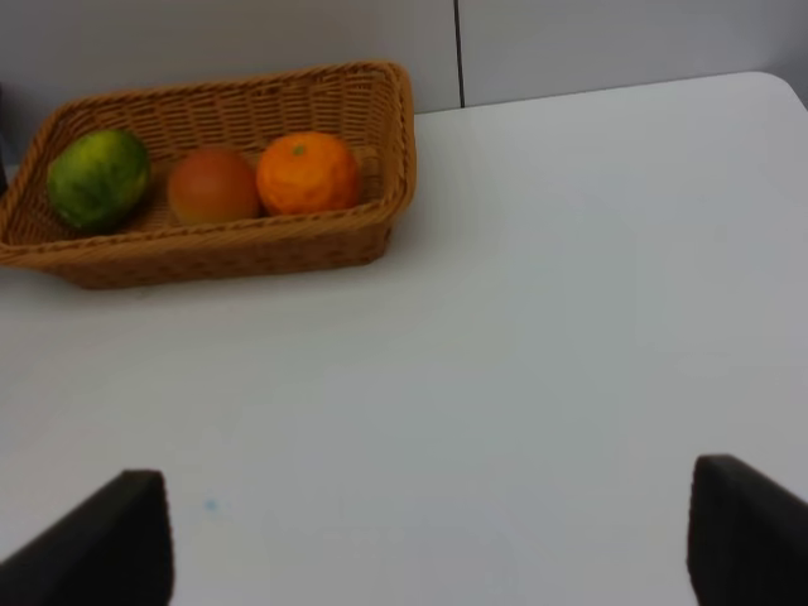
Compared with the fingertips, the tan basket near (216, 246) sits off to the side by 0.126 m left.
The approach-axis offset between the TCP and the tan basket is 0.385 m.
